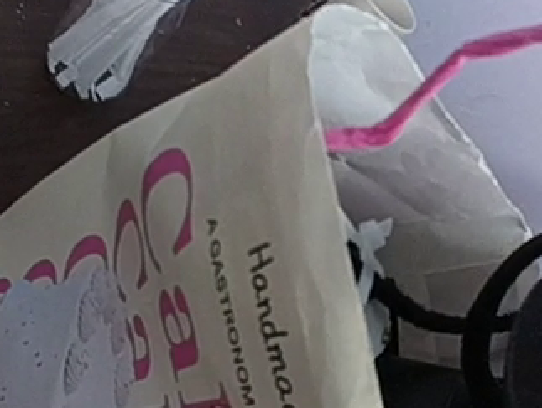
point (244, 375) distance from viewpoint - 10cm
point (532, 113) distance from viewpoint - 65cm
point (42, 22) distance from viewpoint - 42cm
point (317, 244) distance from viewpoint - 9cm
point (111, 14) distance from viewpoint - 35cm
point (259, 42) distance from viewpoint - 60cm
